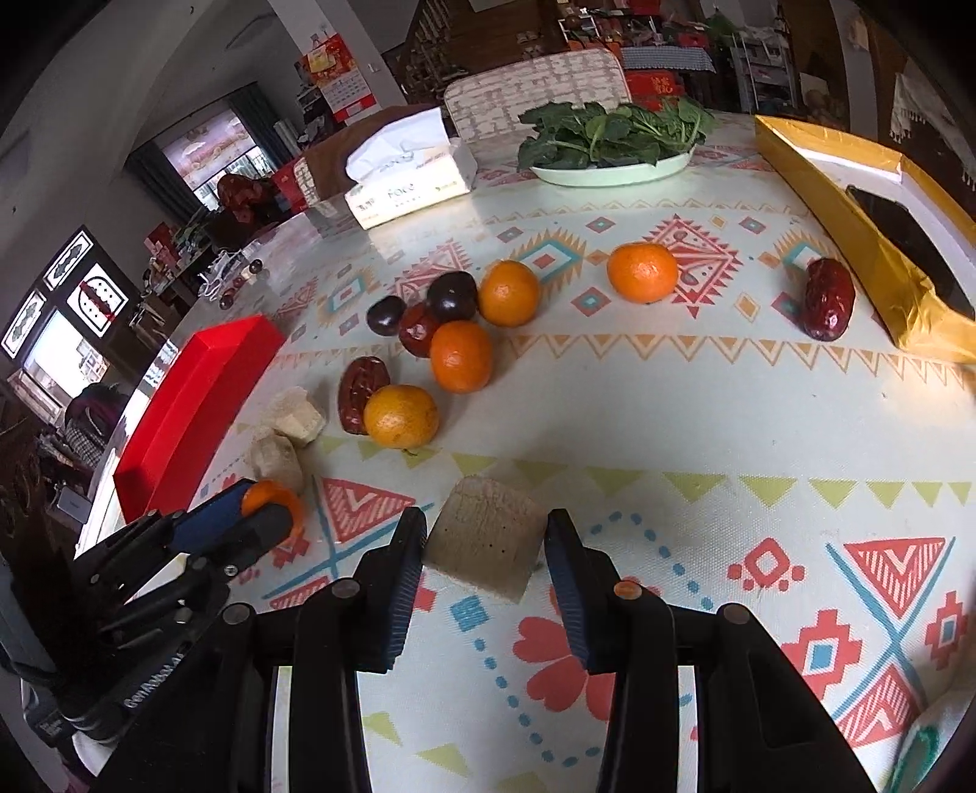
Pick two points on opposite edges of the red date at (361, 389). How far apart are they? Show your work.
True size ≈ 4.2 cm
Opposite edges: (343, 429), (376, 357)
Apparent size = √((376 - 343)² + (429 - 357)²) = 79 px
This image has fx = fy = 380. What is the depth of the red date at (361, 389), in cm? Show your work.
Distance from the camera = focal length × true size / apparent size = 380 × 4.2 / 79 = 20.2 cm
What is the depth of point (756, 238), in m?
0.172
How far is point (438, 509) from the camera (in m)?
0.154
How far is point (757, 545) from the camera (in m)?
0.098
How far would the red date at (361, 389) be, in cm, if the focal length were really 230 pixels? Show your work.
Distance from the camera = focal length × true size / apparent size = 230 × 4.2 / 79 = 12.2 cm
